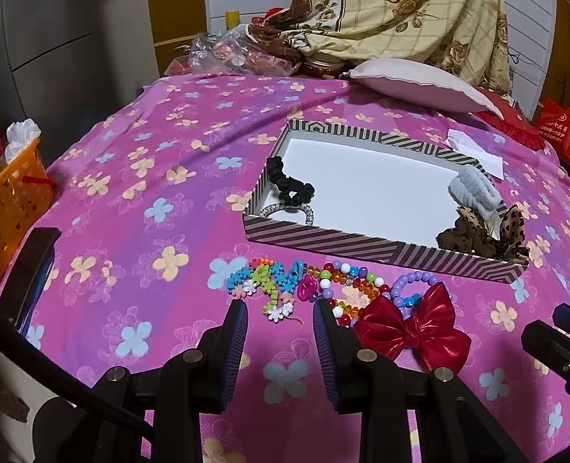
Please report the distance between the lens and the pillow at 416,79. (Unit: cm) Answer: 46.8 cm
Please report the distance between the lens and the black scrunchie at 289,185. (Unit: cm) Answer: 30.8 cm
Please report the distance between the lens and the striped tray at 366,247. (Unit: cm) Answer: 23.4 cm
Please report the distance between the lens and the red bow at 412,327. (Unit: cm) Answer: 17.5 cm
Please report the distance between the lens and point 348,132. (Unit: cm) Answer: 38.3 cm
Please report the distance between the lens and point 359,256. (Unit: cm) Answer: 24.7 cm
